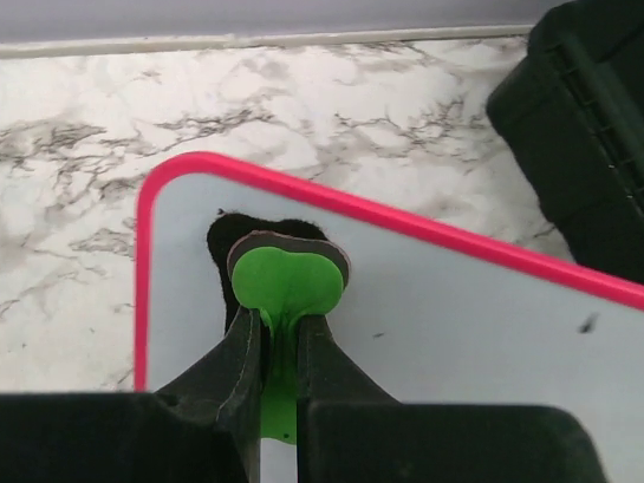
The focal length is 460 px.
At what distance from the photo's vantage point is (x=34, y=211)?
334mm

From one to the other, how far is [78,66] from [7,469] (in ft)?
1.39

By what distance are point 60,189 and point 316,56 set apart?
262 millimetres

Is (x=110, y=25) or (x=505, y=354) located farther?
(x=110, y=25)

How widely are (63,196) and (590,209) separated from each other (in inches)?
17.56

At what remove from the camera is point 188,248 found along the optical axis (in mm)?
151

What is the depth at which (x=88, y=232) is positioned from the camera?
0.34 meters

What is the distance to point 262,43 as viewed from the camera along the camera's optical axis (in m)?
0.44

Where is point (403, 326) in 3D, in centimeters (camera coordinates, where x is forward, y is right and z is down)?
(16.1, 2.8, 3.0)

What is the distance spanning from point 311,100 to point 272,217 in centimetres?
31.9

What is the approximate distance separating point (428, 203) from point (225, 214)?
1.069 feet

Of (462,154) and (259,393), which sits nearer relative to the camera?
(259,393)

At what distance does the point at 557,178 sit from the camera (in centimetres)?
44.4

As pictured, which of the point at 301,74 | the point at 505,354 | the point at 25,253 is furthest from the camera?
the point at 301,74

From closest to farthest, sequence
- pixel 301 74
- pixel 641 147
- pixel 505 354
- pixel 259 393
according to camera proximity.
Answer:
pixel 259 393, pixel 505 354, pixel 641 147, pixel 301 74

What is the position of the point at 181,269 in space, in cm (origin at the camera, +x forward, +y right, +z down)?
(15.6, -4.8, 1.0)

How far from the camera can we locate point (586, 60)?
0.38 metres

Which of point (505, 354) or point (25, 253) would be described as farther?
point (25, 253)

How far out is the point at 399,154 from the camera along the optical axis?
0.45 meters

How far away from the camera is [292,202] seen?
0.14m

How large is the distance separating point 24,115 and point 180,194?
0.29 meters

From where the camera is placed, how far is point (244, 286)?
0.13 m

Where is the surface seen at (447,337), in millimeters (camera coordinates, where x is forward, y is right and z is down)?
(163, 44, 34)
